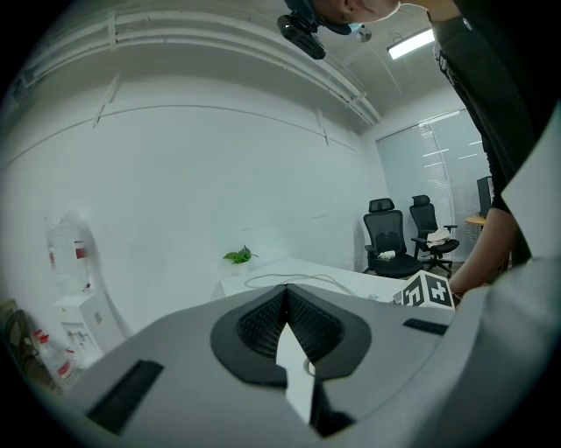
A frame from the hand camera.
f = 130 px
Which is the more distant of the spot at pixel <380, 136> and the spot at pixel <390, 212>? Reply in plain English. Of the spot at pixel <380, 136> and the spot at pixel <390, 212>, the one sitting further away is the spot at pixel <380, 136>.
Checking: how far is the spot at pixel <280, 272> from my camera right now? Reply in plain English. Along the camera's viewing axis, the spot at pixel <280, 272> is 0.84 m out.
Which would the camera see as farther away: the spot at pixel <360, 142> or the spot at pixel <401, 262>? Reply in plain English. Comparing the spot at pixel <401, 262> and the spot at pixel <360, 142>, the more distant object is the spot at pixel <360, 142>.
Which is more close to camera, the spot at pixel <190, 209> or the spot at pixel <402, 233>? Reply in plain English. Comparing the spot at pixel <190, 209> with the spot at pixel <402, 233>, the nearer to the camera is the spot at pixel <190, 209>.
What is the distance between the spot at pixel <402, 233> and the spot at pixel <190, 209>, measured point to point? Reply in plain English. Measured in 3D, the distance from the spot at pixel <402, 233> to the spot at pixel <190, 209> is 2.36 m.
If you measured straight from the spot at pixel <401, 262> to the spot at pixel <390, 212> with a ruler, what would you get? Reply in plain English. The actual distance between the spot at pixel <401, 262> and the spot at pixel <390, 212> is close to 0.70 m.
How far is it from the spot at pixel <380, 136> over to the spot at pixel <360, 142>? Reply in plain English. The estimated distance from the spot at pixel <360, 142> to the spot at pixel <380, 136> is 0.47 m.
